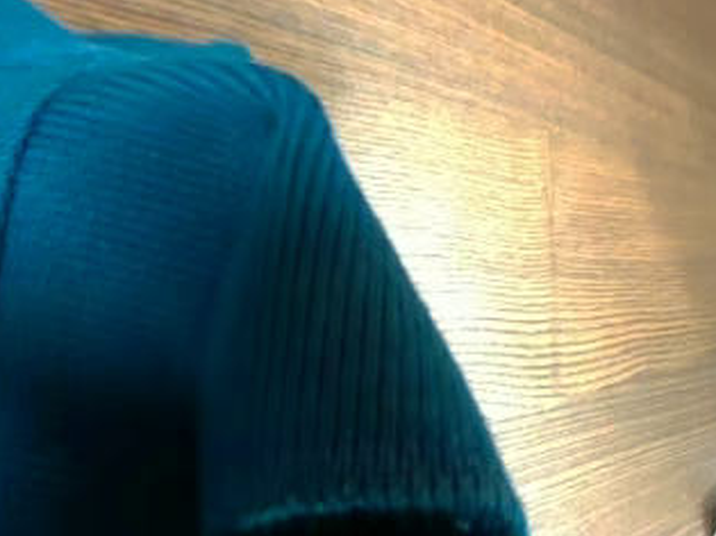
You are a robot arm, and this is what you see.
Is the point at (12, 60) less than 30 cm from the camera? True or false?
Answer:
true
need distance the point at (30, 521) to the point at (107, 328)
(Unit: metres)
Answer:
Roughly 0.034 m.
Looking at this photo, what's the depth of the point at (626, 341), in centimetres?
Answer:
Approximately 31.2 cm.
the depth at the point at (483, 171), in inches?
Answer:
9.7 in, roughly.
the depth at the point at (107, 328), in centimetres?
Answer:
Looks like 13.3 cm.
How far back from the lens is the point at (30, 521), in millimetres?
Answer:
Looks like 127 mm.
